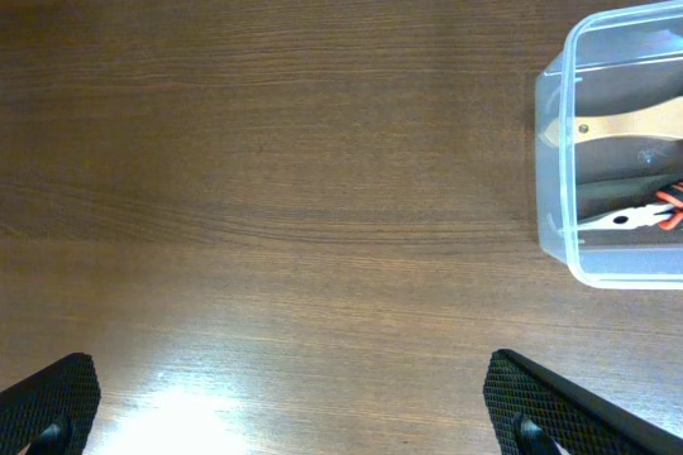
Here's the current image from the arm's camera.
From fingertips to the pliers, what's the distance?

398 mm, roughly.

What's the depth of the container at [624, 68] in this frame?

Close to 349 mm.

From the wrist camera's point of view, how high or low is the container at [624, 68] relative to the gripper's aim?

Estimate: 43 mm up.

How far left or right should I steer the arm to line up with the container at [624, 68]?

My estimate is 282 mm to the right.

